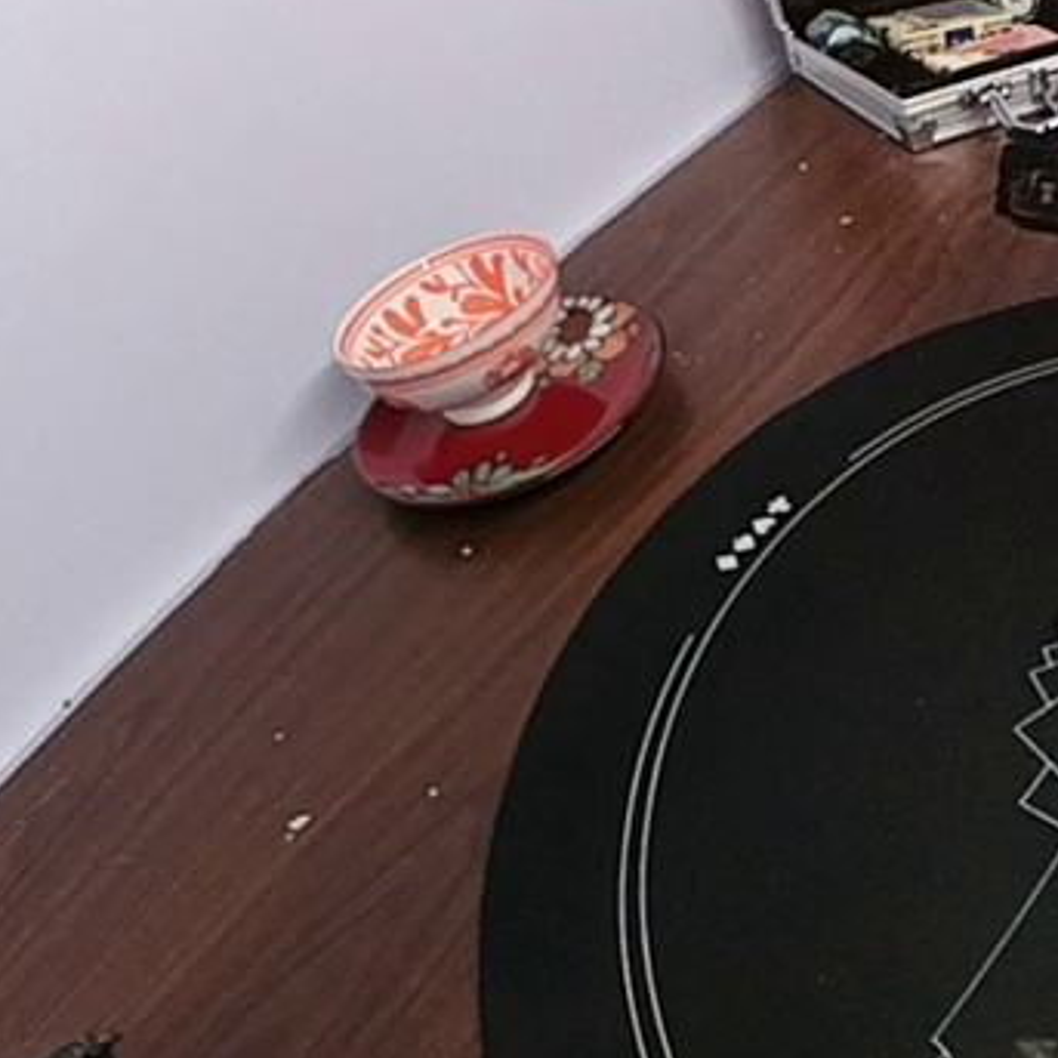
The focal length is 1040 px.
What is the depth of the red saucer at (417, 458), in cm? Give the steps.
Actual size ≈ 15.2 cm
Edges: (377, 490), (662, 331)
Size in the image = √((662 - 377)² + (490 - 331)²) = 326 px
Distance = focal length × actual size / size in the image = 1040 × 15.2 / 326 = 48.5 cm
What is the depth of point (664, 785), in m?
0.320
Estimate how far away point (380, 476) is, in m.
0.477
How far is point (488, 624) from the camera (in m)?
0.406
